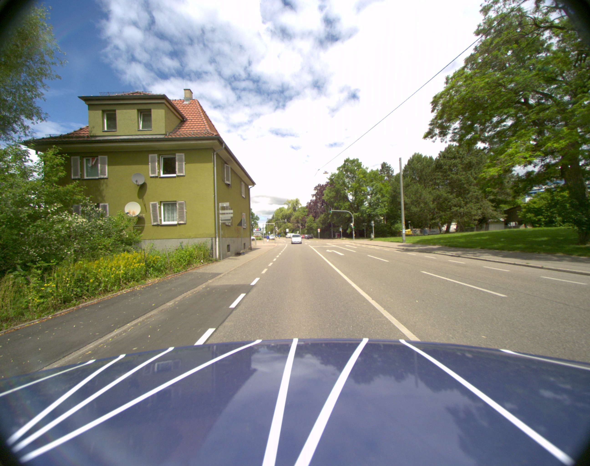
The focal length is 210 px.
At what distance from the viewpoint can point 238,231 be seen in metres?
16.5

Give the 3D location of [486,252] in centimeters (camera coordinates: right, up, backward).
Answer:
(1178, -108, -1283)

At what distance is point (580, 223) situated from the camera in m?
10.8

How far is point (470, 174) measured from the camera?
32229 mm

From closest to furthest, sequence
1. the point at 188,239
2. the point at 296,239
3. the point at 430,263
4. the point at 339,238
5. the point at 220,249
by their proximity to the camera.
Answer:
the point at 430,263
the point at 188,239
the point at 220,249
the point at 296,239
the point at 339,238

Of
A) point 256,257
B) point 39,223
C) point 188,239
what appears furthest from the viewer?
point 256,257

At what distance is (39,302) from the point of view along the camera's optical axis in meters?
4.14

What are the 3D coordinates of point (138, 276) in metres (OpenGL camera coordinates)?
(-5.09, -1.33, -6.70)

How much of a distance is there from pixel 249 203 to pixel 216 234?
30.9 feet

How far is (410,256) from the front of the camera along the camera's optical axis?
13194 mm

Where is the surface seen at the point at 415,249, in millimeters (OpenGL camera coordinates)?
(10006, -1177, -17410)

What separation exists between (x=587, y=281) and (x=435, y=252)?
7.97m

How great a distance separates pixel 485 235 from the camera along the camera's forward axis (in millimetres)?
21598

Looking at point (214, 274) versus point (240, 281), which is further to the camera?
point (214, 274)

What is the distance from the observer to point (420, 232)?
53138 millimetres

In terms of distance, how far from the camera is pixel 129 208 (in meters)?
11.4

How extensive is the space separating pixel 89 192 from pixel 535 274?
21237 mm

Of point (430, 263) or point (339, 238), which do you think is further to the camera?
point (339, 238)

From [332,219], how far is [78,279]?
48.5 metres

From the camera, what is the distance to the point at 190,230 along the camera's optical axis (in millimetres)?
11778

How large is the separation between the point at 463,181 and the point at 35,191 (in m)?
43.7

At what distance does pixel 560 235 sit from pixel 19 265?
2931 cm

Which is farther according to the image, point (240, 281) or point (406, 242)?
point (406, 242)
